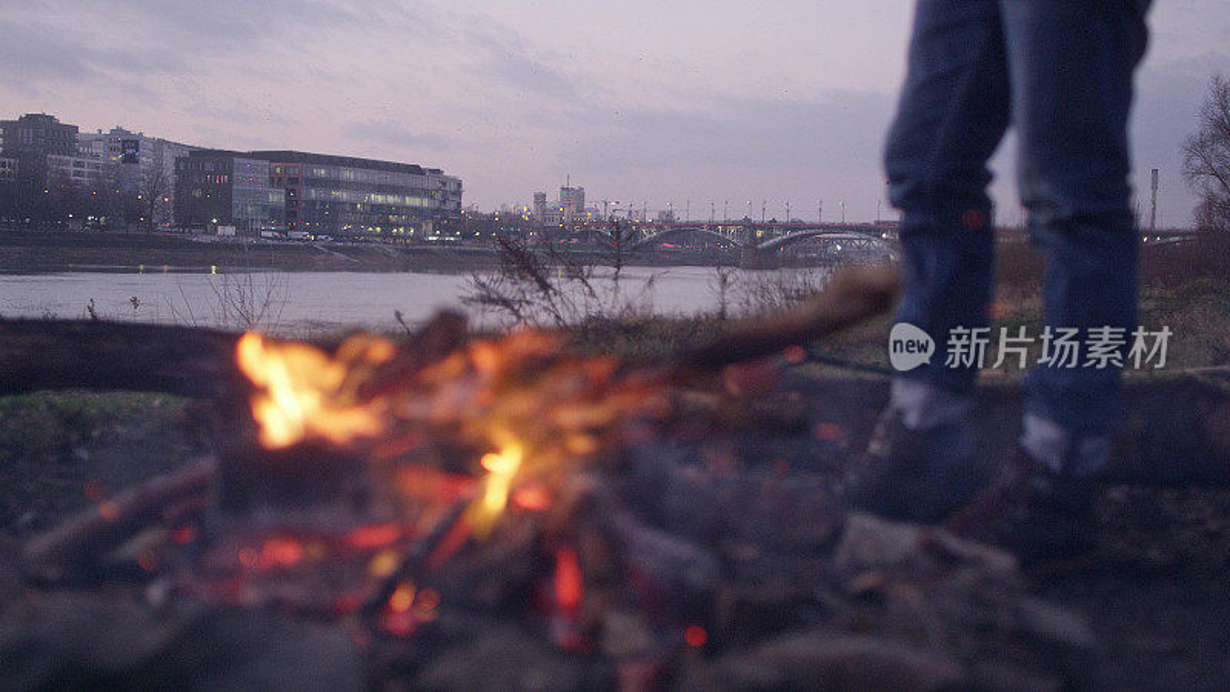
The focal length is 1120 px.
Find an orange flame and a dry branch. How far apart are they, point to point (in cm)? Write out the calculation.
Orange flame: at (452, 405), depth: about 134.6 cm
Dry branch: at (114, 523), depth: about 135.3 cm
Difference across the image: about 43.4 cm
Depth difference = 135.3 - 134.6 = 0.7 cm
Straight-line distance = sqrt(difference across the image^2 + depth difference^2) = sqrt(43.4^2 + 0.7^2) = 43.4 cm
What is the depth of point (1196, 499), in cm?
189.4
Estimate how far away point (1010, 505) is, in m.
1.485
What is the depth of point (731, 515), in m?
1.398
